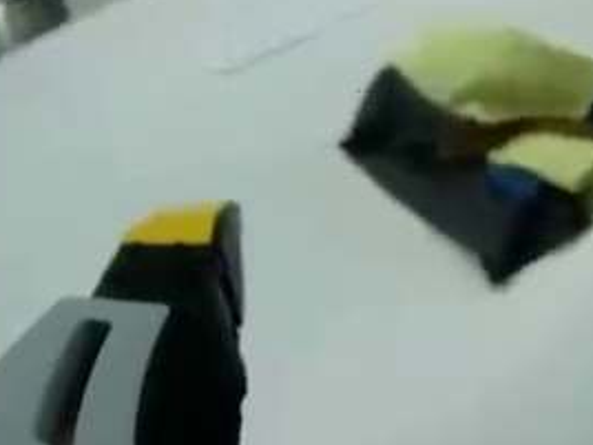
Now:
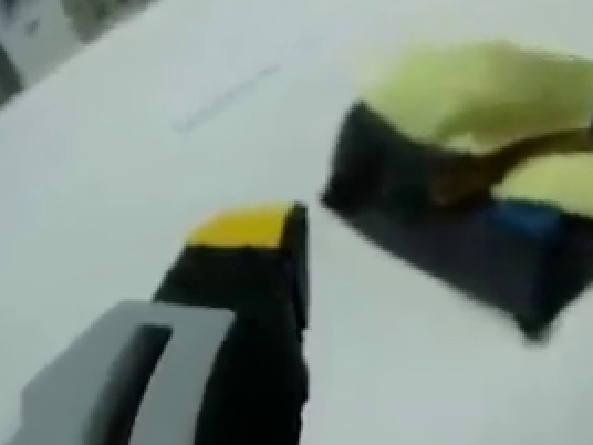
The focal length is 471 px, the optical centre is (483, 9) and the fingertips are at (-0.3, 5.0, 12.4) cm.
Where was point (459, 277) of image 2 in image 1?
[445, 225]
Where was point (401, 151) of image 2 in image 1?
[419, 109]
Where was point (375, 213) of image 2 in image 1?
[385, 159]
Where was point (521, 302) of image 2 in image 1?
[492, 254]
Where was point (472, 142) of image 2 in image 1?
[479, 112]
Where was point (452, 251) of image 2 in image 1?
[444, 201]
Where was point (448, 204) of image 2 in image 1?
[448, 160]
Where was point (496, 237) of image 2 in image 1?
[483, 194]
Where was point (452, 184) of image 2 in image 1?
[455, 144]
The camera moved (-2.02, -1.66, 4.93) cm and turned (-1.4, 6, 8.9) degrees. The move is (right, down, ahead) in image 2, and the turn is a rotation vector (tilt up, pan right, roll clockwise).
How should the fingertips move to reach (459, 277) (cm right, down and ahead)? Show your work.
In image 1: (445, 225)
Lens distortion: too large to triangulate
Depth by eye: about 24.7 cm
Right of the camera: about -1.4 cm
Down from the camera: about 15.9 cm
Offset = (right, down, depth) - fingertips = (-1.4, 15.9, 24.7) - (-0.3, 5.0, 12.4) = (-1.1, 10.9, 12.3) cm
Would the fingertips close on that exact spot? no
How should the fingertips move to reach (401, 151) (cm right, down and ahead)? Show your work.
In image 1: (419, 109)
Lens distortion: too large to triangulate
Depth by eye: about 31.1 cm
Right of the camera: about -5.6 cm
Down from the camera: about 9.8 cm
Offset = (right, down, depth) - fingertips = (-5.6, 9.8, 31.1) - (-0.3, 5.0, 12.4) = (-5.3, 4.8, 18.7) cm
Would the fingertips close on that exact spot? no
